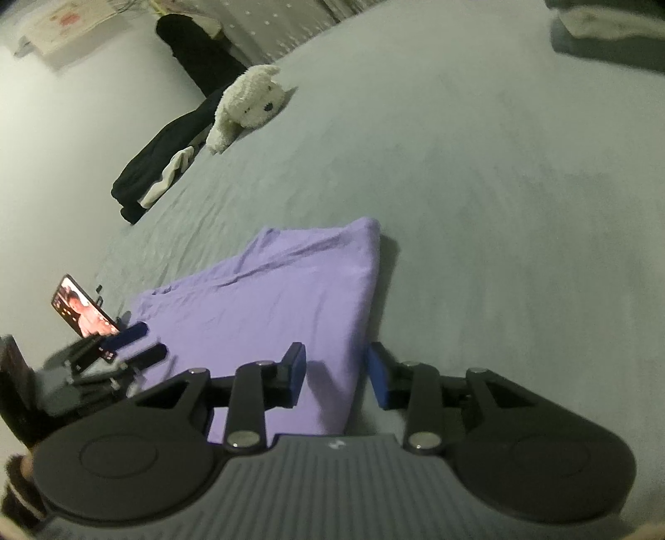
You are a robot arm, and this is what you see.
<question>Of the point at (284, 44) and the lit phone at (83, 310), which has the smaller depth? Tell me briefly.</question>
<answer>The nearer one is the lit phone at (83, 310).</answer>
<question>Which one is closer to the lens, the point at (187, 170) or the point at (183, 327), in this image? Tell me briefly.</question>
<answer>The point at (183, 327) is the nearer one.</answer>
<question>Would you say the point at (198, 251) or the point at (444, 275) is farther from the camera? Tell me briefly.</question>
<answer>Farther: the point at (198, 251)</answer>
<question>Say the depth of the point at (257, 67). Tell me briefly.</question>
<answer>551 mm or so.</answer>
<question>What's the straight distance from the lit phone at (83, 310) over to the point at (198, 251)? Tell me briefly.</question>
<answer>Roughly 257 mm in a straight line.</answer>
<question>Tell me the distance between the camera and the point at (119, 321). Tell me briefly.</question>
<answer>That's 485 mm.</answer>
